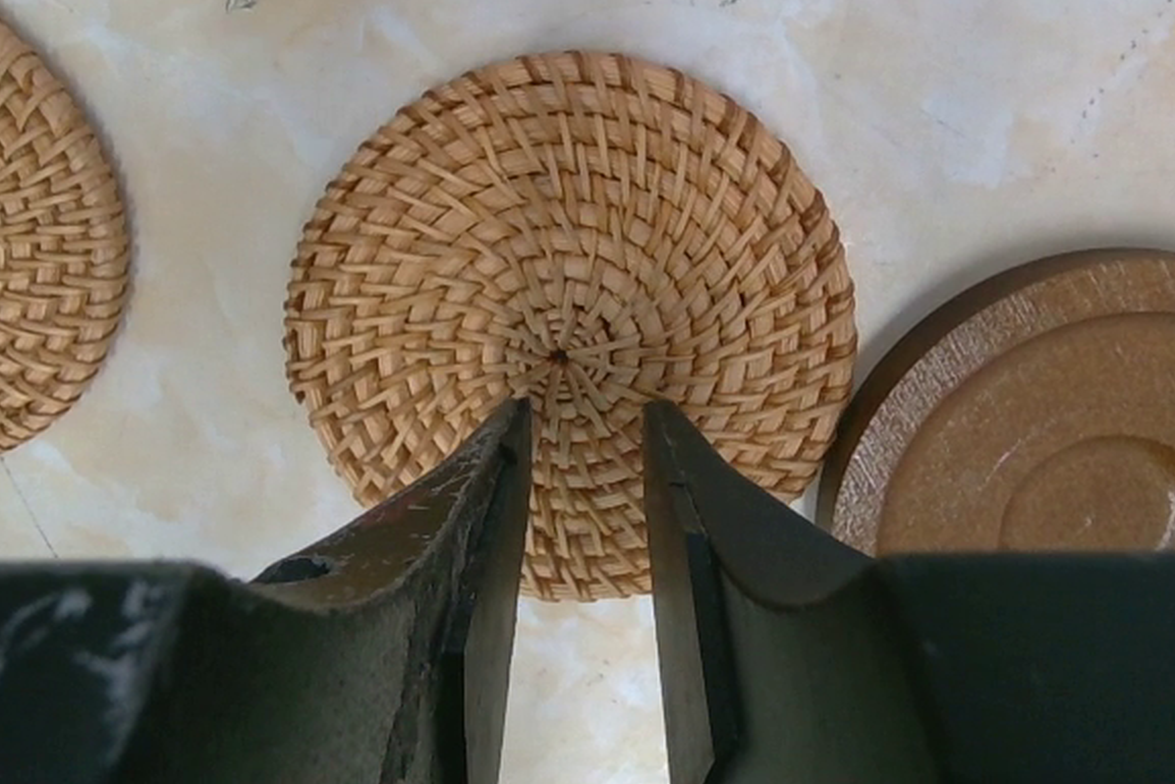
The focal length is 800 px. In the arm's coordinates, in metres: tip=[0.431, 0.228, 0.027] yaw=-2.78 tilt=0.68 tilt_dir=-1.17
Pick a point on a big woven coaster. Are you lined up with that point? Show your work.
Big woven coaster: at (573, 231)
Where the gripper would land if lowered straight down: (587, 407)
Error right in the picture: about -0.002 m
Error up in the picture: about 0.033 m
Picture right, in the arm's axes = (cos(yaw), sin(yaw)) = (cos(-2.78), sin(-2.78)) = (-0.935, -0.354)
Picture up, in the arm's axes = (-sin(yaw), cos(yaw)) = (0.354, -0.935)
Move = error right * picture right + error up * picture up = -0.002 * (-0.935, -0.354) + 0.033 * (0.354, -0.935) = (0.014, -0.030) m
Target = tip + move = (0.431, 0.228) + (0.014, -0.030) = (0.445, 0.198) m
Length of the move = sqrt(0.014^2 + (-0.030)^2) = 0.033 m
Lined up (within 0.02 m)? 0.033 >= 0.02, so no
